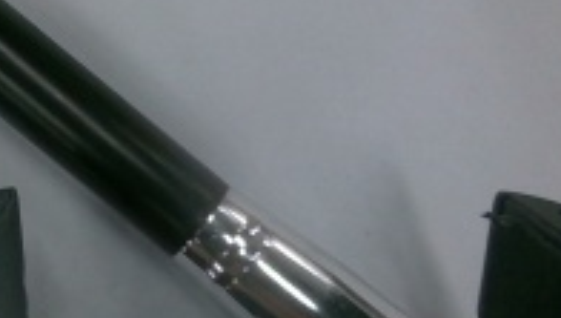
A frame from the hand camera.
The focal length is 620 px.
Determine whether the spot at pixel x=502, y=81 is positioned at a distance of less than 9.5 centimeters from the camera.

no

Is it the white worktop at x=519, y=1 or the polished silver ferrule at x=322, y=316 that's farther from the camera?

the white worktop

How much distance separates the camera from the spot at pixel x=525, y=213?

8.6 centimeters

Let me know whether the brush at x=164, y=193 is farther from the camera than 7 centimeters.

yes

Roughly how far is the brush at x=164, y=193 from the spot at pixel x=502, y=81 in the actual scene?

7.3 centimeters

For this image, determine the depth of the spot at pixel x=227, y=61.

12.3 centimeters

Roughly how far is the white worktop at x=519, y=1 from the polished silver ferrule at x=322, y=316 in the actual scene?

7.5 centimeters

